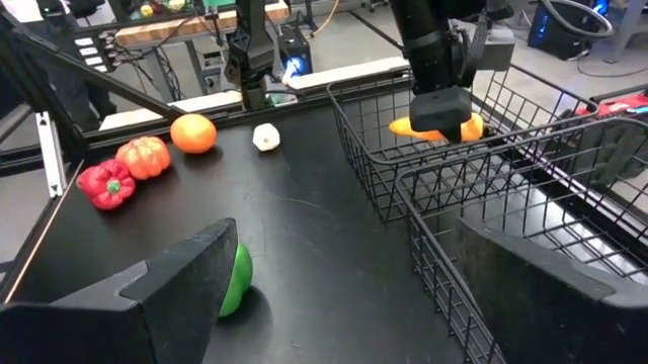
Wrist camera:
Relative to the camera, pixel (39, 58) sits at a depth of 0.549 meters.
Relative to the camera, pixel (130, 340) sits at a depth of 0.056 meters.
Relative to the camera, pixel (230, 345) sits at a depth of 0.328 meters.
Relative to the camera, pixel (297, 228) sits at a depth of 0.443 meters.
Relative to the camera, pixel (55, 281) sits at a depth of 0.412 meters.
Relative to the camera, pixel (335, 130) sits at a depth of 0.627 meters.
